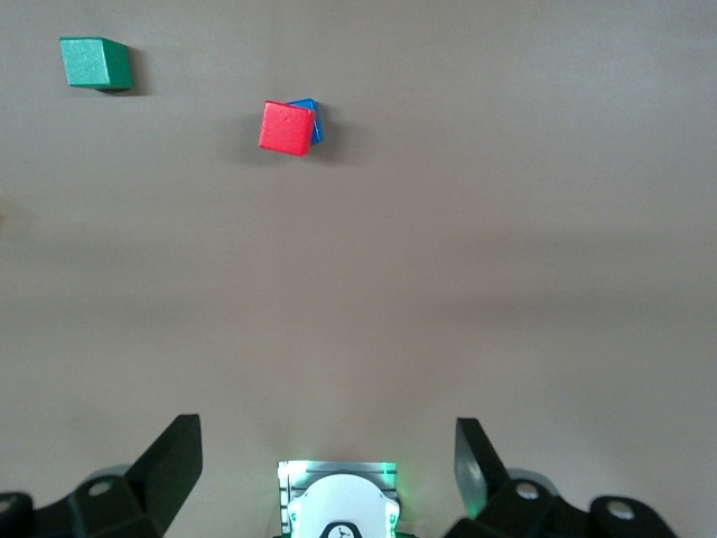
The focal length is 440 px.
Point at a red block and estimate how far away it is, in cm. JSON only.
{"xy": [287, 126], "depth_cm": 45.9}
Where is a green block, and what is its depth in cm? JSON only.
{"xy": [95, 61], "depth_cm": 47.4}
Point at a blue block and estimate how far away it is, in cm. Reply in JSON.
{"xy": [307, 103], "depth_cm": 49.7}
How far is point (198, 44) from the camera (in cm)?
51.5
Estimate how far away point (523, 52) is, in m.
0.518
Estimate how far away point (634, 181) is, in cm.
56.4
